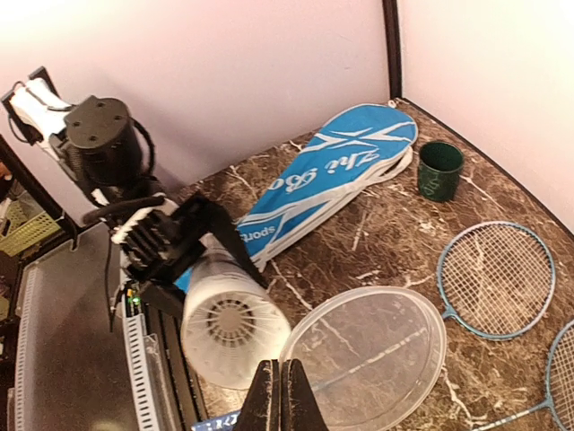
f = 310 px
the spot at pixel (303, 26)/the spot at pixel (459, 368) closer to camera ... the spot at pixel (459, 368)
depth of the spot at pixel (455, 321) ... 38.9 centimetres
depth to the spot at pixel (458, 411) ... 30.6 centimetres
camera-nearest of the spot at pixel (342, 359) and the spot at pixel (465, 184) ... the spot at pixel (342, 359)
distance the spot at pixel (303, 26) to the spot at pixel (465, 184) ... 50.5 centimetres
